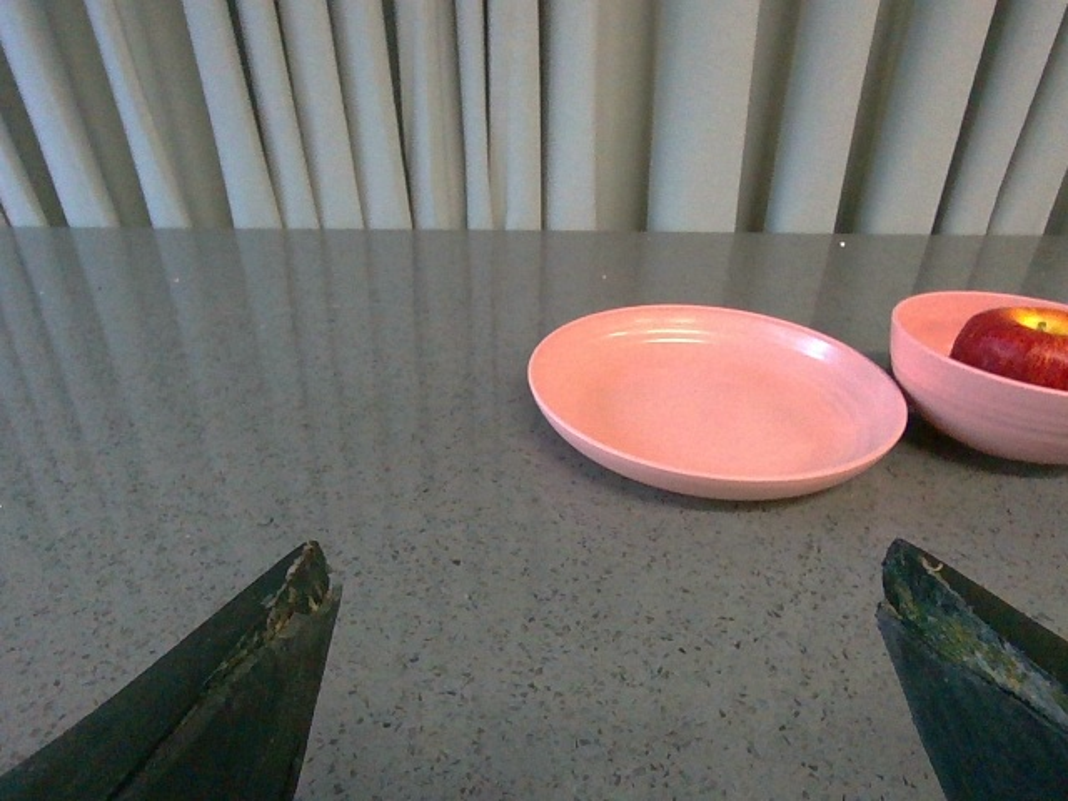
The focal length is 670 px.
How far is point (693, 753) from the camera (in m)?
0.197
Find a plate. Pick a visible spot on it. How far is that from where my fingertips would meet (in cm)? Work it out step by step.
Where the fingertips would meet: pixel (591, 550), depth ≈ 10.2 cm
Plate: pixel (718, 403), depth ≈ 37.4 cm
Forward = object depth - fingertip depth = 37.4 - 10.2 = 27.2 cm
Right of the fingertips ≈ 9.5 cm
Down from the fingertips ≈ -2.5 cm
Total distance = sqrt(forward^2 + right^2 + down^2) = sqrt(27.2^2 + 9.5^2 + (-2.5)^2) = 28.9 cm
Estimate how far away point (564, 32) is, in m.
0.610
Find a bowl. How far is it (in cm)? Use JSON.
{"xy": [987, 419], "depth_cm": 30.4}
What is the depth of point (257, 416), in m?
0.371
